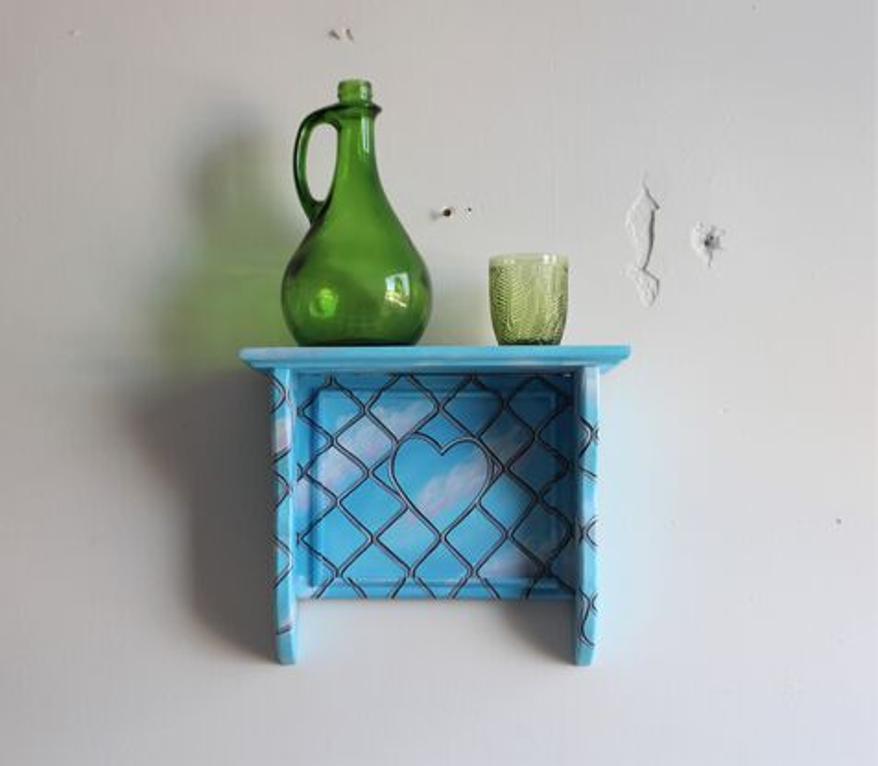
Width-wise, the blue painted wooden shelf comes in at 0.34m.
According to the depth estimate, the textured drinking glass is 1.38m from the camera.
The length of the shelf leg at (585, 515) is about 0.30m.
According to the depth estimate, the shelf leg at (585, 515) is 1.41m from the camera.
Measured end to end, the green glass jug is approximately 0.26m.
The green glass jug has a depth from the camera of 1.38m.
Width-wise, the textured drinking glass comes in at 0.07m.
